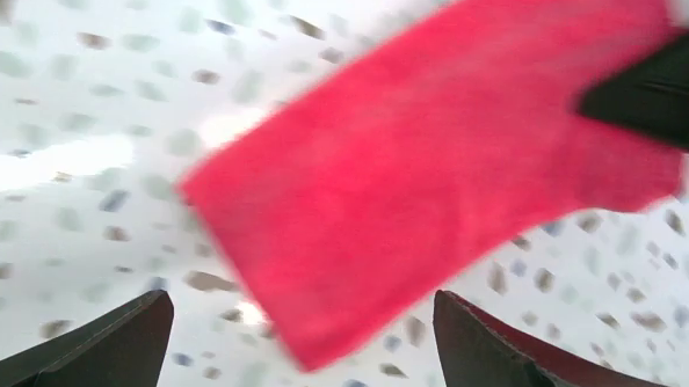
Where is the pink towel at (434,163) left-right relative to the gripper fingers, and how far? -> 7.8 cm right.
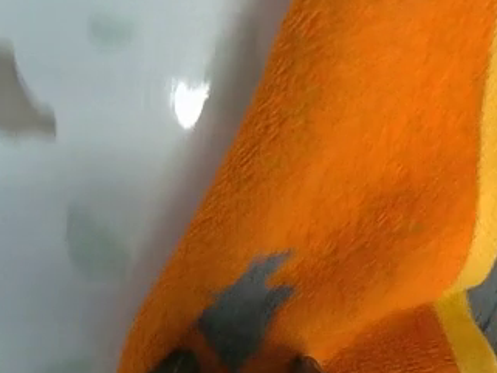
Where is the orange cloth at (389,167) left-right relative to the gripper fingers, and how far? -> 3.4 cm right.
